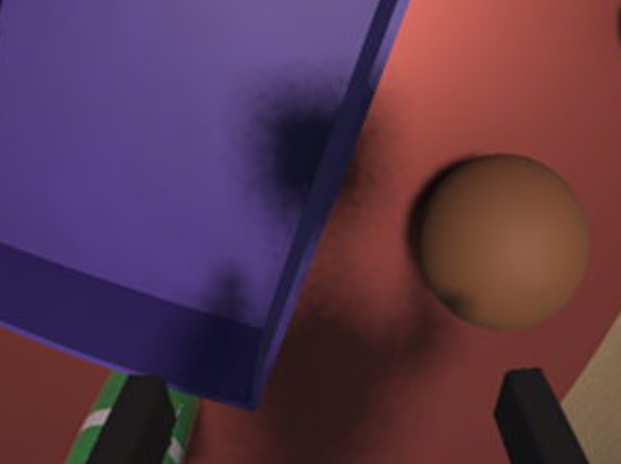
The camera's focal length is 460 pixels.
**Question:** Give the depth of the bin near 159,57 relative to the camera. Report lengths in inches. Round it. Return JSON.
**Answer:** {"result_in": 6}

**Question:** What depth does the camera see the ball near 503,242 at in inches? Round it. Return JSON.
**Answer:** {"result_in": 5}

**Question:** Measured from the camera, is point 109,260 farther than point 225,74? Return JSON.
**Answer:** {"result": true}

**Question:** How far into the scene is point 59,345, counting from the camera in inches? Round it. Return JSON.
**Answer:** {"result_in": 6}

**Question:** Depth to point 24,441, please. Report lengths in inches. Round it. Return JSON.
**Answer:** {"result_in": 11}

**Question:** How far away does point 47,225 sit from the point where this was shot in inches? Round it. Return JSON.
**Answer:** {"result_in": 8}

